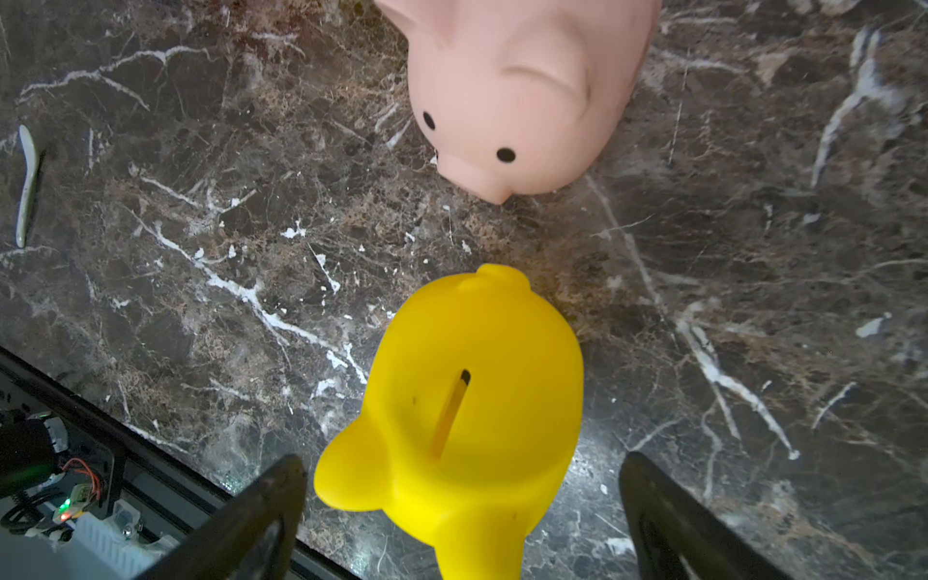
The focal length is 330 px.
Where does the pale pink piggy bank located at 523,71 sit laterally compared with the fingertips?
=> Right by 1.9 centimeters.
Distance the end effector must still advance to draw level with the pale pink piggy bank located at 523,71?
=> About 6.3 centimeters.
